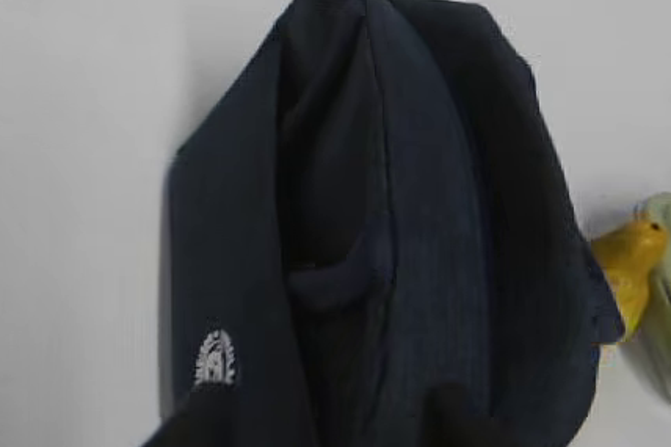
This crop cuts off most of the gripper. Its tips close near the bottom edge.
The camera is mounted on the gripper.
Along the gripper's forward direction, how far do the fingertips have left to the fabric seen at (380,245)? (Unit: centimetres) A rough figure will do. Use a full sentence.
The approach-axis offset between the TCP and the fabric seen at (380,245) is 12 centimetres.
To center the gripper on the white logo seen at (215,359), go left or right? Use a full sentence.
Relative to the gripper, the white logo seen at (215,359) is on the left.
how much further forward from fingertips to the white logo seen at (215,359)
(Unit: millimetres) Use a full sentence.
The forward offset of the white logo seen at (215,359) from the gripper's fingertips along the gripper's pointing direction is 203 millimetres.
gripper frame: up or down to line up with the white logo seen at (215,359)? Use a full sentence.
In gripper coordinates, pointing straight at the white logo seen at (215,359) requires the gripper to move down.
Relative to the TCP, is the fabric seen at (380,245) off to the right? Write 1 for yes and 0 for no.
1
